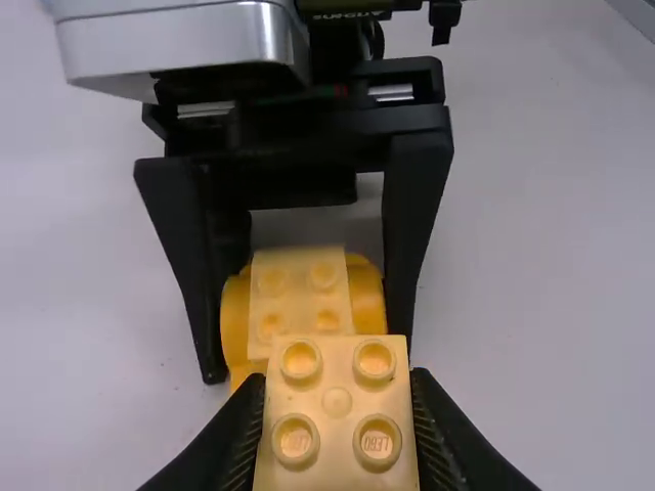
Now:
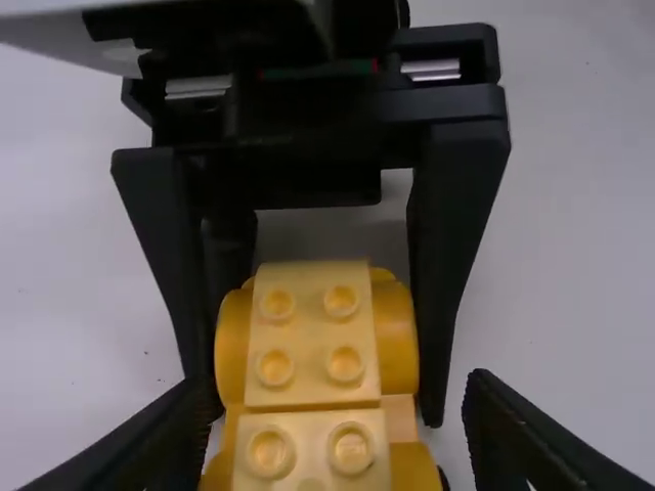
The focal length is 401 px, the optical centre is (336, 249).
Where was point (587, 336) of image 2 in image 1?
[555, 325]
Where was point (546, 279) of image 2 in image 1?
[517, 278]
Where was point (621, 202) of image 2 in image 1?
[581, 206]
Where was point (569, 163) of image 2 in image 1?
[535, 172]
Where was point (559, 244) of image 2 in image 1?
[528, 246]
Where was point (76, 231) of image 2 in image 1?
[88, 253]
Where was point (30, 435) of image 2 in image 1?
[63, 439]
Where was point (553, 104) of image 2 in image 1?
[519, 119]
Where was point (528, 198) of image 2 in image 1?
[500, 206]
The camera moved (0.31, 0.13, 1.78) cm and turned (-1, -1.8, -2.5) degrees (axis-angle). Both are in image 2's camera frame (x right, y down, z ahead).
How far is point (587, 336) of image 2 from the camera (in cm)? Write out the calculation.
Match in image 1: (555, 325)
Lens distortion: small
Corrected for the turn = (555, 325) rotated by (1, 1.8, 2.5) degrees = (567, 329)
Shift in x = 567 - 587 = -20 px
Pixels from centre = 567 - 336 = 231 px
Depth = (focal length * move right - pixels from centre * move ahead) / shift = (401 * 0.31 - 231 * 1.78) / (-20) = (124.31 - 411.18) / (-20) = -286.87 / (-20) = 14.3 cm
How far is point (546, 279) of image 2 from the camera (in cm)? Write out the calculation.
Match in image 1: (517, 278)
Lens distortion: small
Corrected for the turn = (517, 278) rotated by (1, 1.8, 2.5) degrees = (531, 280)
Shift in x = 531 - 546 = -15 px
Pixels from centre = 531 - 336 = 195 px
Depth = (focal length * move right - pixels from centre * move ahead) / shift = (401 * 0.31 - 195 * 1.78) / (-15) = (124.31 - 347.1) / (-15) = -222.79 / (-15) = 14.9 cm
